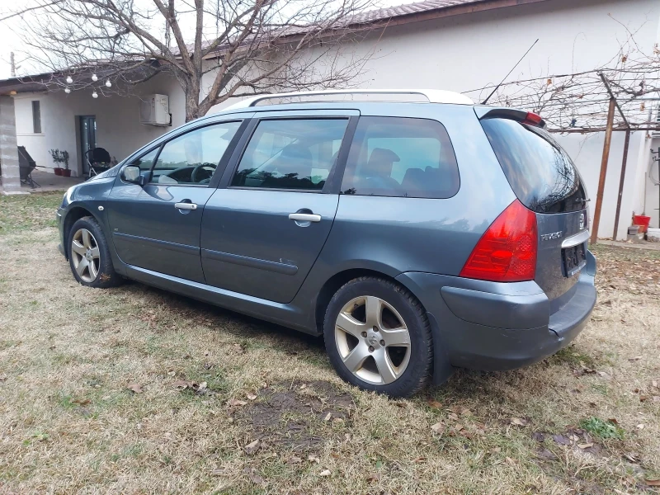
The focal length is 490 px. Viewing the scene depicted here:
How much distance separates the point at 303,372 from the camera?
3062 millimetres

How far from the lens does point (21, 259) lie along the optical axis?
5621 millimetres

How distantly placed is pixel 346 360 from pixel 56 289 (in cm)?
310

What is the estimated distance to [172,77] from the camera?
1324 cm

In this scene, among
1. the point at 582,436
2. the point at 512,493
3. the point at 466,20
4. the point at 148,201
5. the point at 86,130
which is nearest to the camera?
the point at 512,493

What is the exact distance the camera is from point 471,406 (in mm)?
2770

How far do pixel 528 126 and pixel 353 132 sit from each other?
1027 mm

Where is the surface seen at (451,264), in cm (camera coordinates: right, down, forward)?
(61, 8, 243)

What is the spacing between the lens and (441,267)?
2.46m

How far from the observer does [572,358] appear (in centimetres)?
342

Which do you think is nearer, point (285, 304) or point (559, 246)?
point (559, 246)

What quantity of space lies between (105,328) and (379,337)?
220 centimetres

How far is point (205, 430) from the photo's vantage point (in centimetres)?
243

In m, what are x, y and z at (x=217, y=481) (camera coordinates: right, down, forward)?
(-0.49, 1.01, 2.10)

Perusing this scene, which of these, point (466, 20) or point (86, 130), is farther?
point (86, 130)

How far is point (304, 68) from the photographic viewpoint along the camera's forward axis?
35.0ft

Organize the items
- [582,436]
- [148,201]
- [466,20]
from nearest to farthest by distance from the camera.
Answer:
[582,436] < [148,201] < [466,20]

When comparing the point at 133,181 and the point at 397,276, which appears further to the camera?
the point at 133,181

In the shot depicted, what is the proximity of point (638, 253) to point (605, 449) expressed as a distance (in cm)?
587

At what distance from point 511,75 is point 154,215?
728 cm

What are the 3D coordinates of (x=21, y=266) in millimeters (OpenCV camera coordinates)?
(-3355, 211, 5277)

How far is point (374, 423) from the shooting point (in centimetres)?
250

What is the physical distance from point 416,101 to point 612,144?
6773 mm
